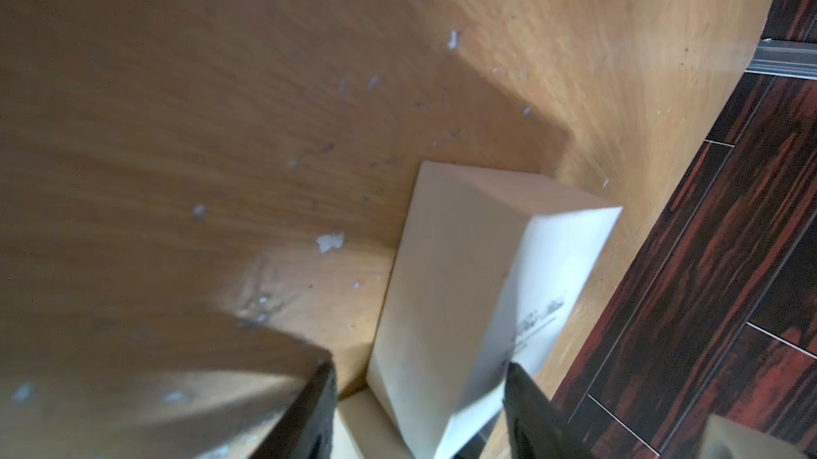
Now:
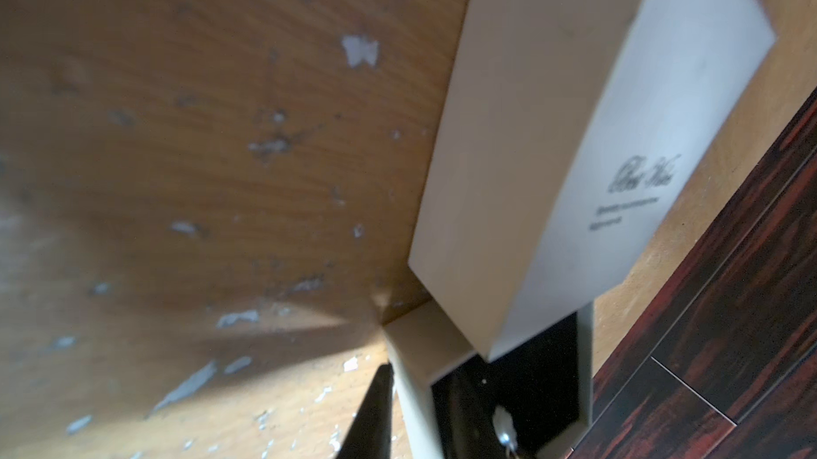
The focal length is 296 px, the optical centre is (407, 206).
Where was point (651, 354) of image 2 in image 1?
[588, 391]
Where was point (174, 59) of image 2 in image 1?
[188, 285]
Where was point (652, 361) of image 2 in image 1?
[589, 399]
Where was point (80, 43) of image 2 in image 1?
[120, 295]
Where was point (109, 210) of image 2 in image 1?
[115, 401]
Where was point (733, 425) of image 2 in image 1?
[656, 455]
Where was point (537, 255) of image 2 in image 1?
[464, 392]
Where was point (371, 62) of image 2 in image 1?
[337, 246]
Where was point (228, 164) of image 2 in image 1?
[219, 342]
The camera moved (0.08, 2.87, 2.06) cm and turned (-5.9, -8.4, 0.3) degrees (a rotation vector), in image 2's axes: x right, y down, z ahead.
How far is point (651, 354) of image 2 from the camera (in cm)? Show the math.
Match in image 1: (588, 391)
Lens distortion: small, but non-square pixels can throw off triangulation
Estimated depth: about 47.0 cm
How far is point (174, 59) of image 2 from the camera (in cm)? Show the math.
Match in image 1: (188, 285)
Lens distortion: small
With the camera's turn undone = (188, 285) rotated by (5.9, 8.4, -0.3) degrees = (253, 249)
Shift in y = 249 - 59 = 190 px
Pixels from centre = 249 - 206 = 43 px
Depth = (focal length * move down - pixels from centre * move ahead) / shift = (296 * 2.87 - 43 * 2.06) / 190 = (849.52 - 88.58) / 190 = 760.94 / 190 = 4.0 cm
